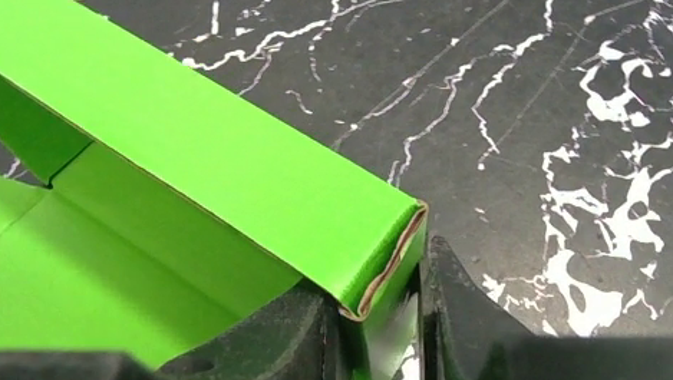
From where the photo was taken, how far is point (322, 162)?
0.374 feet

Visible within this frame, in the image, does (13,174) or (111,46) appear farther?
(13,174)

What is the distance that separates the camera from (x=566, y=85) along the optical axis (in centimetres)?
23.7

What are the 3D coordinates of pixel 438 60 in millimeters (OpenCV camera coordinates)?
(40, -51, 241)

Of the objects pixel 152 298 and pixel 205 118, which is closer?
pixel 205 118

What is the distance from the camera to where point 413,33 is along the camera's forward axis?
247 mm

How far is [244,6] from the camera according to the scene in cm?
25.2

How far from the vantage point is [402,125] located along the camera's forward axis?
226mm

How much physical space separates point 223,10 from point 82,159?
8.9cm

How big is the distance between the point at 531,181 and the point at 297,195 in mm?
129

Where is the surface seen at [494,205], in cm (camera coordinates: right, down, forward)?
(5.5, 0.5, 21.0)

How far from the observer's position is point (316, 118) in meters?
0.23

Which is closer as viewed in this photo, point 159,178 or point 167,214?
point 159,178

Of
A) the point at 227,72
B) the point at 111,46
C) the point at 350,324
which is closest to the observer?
the point at 350,324

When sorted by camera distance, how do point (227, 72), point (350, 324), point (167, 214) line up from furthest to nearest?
1. point (227, 72)
2. point (167, 214)
3. point (350, 324)

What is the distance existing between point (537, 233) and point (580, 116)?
55 millimetres

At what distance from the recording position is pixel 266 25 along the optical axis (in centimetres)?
24.8

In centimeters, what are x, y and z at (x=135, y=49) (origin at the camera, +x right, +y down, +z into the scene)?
(-3.9, -2.8, 12.7)

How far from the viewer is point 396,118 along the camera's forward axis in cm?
22.8

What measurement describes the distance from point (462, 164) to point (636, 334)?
0.265 ft

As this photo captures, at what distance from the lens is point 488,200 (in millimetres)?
211

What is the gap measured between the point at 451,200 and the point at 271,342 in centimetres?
13.6

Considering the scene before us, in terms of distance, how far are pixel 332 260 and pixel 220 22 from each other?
0.550ft
